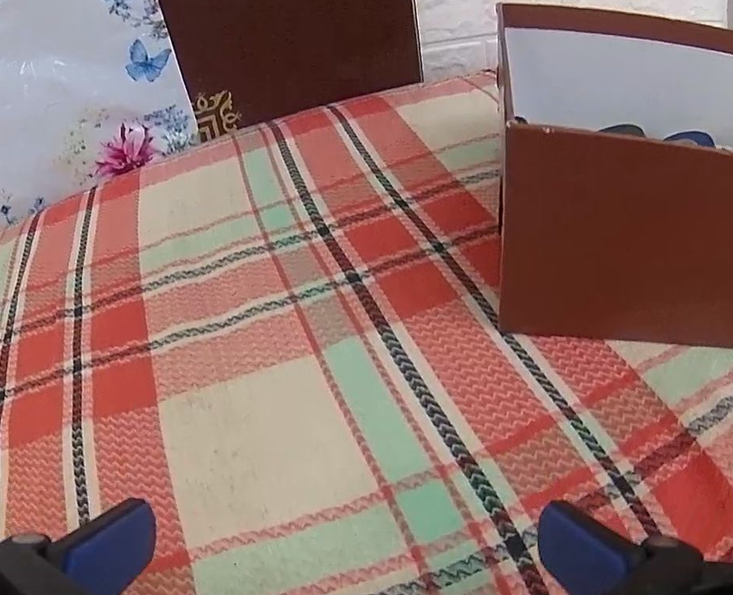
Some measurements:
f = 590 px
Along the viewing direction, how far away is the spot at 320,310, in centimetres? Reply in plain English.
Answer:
The spot at 320,310 lies at roughly 28.3 centimetres from the camera.
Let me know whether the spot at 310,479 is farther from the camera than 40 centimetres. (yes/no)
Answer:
no
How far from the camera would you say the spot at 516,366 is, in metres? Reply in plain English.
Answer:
Along the camera's viewing axis, the spot at 516,366 is 0.243 metres out.
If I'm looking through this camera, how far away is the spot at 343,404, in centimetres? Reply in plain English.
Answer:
The distance from the camera to the spot at 343,404 is 23.8 centimetres.
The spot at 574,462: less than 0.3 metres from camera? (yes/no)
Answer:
yes
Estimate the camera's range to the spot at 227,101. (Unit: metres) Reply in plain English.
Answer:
Measured from the camera, the spot at 227,101 is 0.449 metres away.
